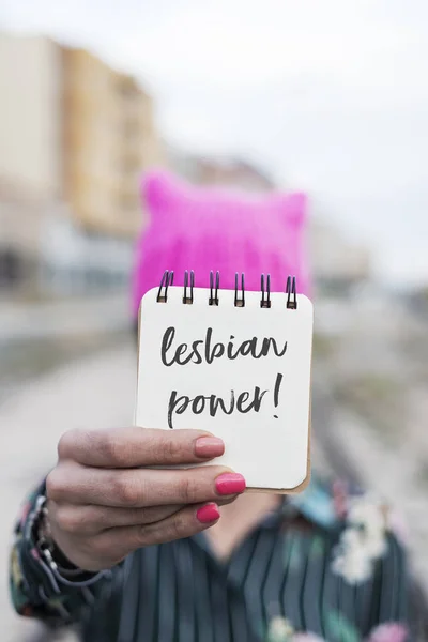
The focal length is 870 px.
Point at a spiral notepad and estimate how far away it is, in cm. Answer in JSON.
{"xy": [230, 372], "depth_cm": 41.0}
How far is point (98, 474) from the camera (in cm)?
41.2
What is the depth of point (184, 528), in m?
0.41
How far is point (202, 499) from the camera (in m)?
0.40
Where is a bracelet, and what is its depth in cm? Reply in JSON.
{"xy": [56, 553], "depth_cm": 49.4}
